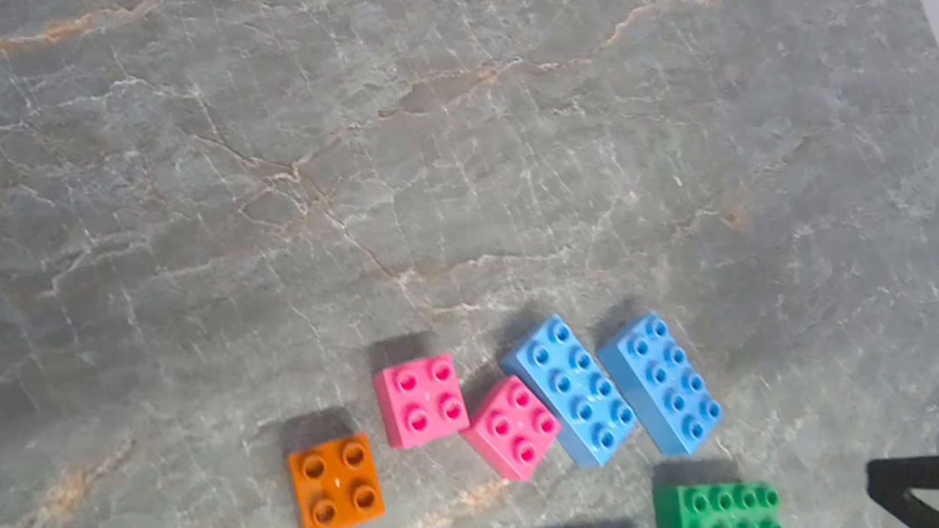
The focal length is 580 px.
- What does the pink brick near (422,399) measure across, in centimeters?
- 3.5 centimeters wide.
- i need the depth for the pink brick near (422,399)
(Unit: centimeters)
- Somewhere near 24.7 centimeters.
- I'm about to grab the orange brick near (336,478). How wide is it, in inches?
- Maybe 1.3 inches.
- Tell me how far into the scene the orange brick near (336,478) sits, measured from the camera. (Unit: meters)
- 0.228 meters or so.
